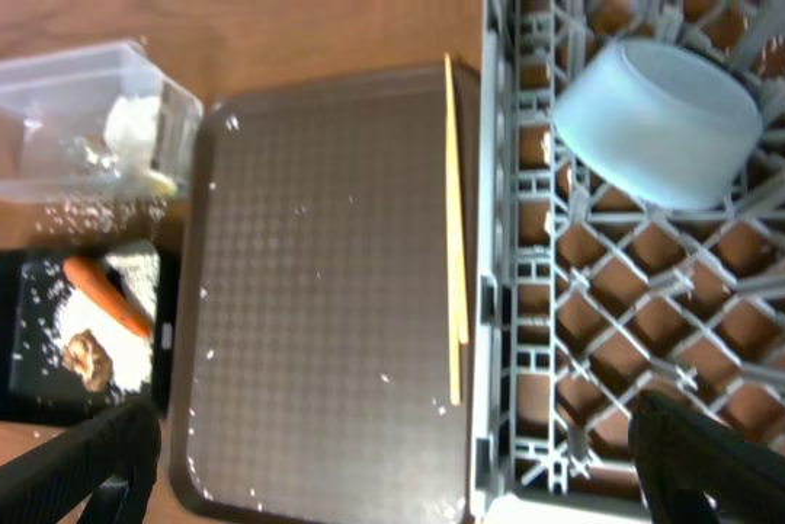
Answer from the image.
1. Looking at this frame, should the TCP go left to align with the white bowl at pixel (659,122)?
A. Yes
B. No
B
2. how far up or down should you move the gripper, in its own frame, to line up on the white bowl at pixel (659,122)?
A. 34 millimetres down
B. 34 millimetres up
B
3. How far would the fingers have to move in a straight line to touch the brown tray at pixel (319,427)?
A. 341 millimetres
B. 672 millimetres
A
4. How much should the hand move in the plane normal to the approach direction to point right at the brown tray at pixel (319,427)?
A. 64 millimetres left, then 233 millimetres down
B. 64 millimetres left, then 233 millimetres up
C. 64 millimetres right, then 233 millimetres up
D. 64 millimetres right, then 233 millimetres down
A
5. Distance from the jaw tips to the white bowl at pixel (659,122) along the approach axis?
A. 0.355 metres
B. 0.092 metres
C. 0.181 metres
C
